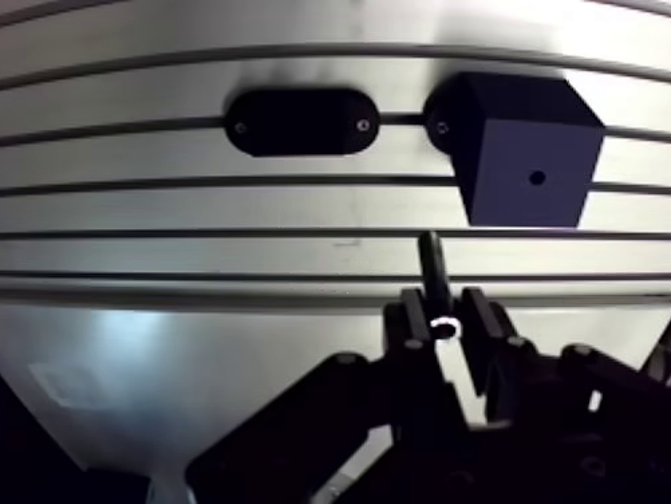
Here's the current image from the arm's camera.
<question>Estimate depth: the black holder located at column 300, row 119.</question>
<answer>32.7cm</answer>
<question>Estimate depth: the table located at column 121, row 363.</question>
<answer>52.2cm</answer>
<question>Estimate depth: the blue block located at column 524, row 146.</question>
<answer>27.1cm</answer>
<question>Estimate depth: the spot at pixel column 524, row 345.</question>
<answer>13.3cm</answer>
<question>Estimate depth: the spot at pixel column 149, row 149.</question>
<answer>36.1cm</answer>
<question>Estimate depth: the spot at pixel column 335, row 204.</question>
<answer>38.9cm</answer>
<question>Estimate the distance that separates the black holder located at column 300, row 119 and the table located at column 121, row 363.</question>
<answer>35.6cm</answer>
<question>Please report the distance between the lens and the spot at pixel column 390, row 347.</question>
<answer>13.7cm</answer>
